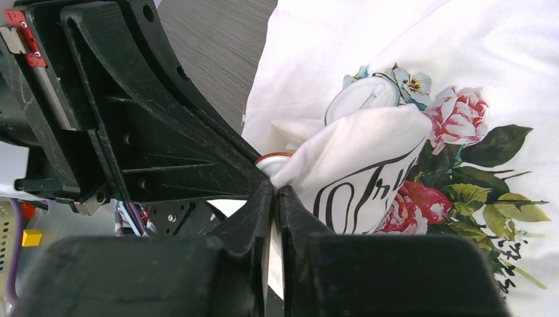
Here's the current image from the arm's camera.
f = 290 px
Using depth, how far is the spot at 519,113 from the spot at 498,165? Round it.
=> around 4 centimetres
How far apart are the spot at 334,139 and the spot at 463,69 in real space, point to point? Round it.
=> around 17 centimetres
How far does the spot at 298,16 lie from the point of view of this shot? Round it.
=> around 34 centimetres
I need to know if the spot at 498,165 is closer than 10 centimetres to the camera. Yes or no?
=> no
